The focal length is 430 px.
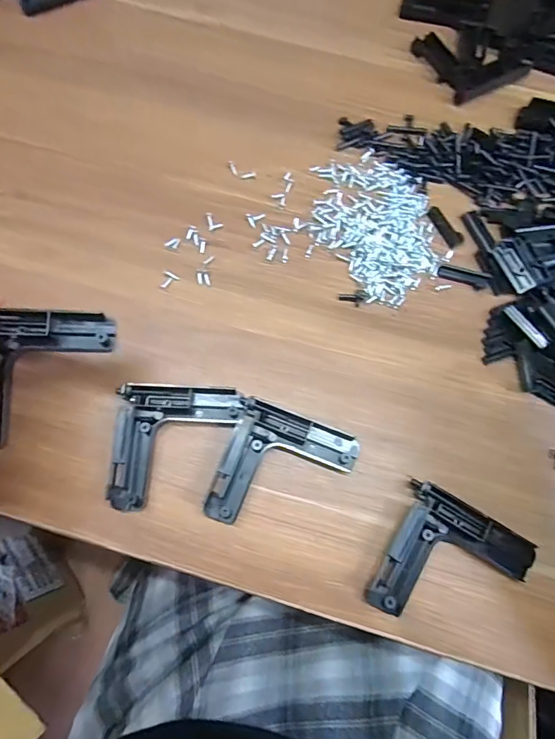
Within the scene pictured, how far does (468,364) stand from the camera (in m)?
0.285

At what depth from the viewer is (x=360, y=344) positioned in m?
0.290

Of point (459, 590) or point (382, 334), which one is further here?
point (382, 334)

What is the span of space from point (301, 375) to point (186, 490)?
0.103m

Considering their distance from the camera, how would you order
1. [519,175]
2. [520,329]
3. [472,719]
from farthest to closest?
1. [472,719]
2. [519,175]
3. [520,329]

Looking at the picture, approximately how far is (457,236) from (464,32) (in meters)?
0.202

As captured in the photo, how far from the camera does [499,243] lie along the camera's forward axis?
0.306m

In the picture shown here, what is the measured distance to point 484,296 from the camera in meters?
0.301

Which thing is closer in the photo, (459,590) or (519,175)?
(459,590)

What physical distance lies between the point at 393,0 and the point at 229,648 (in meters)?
0.595

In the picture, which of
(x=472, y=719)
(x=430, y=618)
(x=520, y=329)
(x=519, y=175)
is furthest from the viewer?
(x=472, y=719)

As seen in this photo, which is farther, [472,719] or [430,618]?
[472,719]

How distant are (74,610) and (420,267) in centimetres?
92.2

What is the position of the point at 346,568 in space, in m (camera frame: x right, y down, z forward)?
(0.040, 0.115, 0.248)

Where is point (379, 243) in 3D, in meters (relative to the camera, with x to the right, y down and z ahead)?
(0.073, -0.090, 0.308)

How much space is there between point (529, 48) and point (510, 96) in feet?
0.177

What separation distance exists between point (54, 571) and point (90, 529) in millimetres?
740

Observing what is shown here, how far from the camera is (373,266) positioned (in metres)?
0.303

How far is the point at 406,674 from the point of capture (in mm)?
382

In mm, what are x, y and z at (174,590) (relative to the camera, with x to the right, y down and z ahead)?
(-100, 215, 418)

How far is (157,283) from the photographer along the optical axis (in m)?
0.298

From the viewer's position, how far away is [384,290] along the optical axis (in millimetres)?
299

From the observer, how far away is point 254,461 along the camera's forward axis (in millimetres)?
260
